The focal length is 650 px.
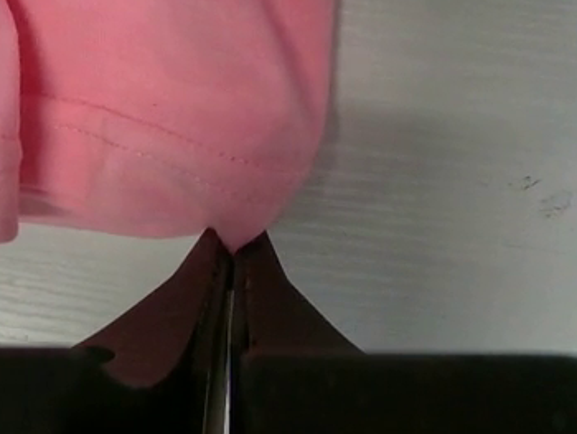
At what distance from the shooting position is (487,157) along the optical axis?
131 mm

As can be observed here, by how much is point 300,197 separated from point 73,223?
5.7 centimetres

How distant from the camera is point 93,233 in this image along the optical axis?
0.162m

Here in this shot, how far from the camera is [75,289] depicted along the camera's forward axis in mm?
175

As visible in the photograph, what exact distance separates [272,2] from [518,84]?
1.92 inches

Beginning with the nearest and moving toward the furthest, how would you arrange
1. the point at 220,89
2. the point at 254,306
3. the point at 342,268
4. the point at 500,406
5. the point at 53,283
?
the point at 500,406 < the point at 254,306 < the point at 220,89 < the point at 342,268 < the point at 53,283

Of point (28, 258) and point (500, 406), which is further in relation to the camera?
point (28, 258)

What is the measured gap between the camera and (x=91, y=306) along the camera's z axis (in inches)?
6.98

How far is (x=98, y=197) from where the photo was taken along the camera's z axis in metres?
0.146

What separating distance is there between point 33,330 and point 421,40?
0.450 ft

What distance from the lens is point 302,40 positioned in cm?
12.1

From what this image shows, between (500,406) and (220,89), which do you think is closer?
(500,406)

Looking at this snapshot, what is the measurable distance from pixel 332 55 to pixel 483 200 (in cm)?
4.4

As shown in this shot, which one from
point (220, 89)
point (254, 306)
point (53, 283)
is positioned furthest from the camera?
point (53, 283)

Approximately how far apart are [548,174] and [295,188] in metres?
0.052

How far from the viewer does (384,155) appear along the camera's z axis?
13.5 cm

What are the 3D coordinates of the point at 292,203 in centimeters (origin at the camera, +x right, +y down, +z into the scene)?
(0.1, -0.3, 14.6)

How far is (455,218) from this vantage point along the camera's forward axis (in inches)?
5.52

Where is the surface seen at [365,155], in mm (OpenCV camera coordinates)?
(16, -13, 136)

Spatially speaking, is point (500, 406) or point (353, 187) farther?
point (353, 187)

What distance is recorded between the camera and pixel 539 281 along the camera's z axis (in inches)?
5.71

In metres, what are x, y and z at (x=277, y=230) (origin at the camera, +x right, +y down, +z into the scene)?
(-0.003, 0.003, 0.151)
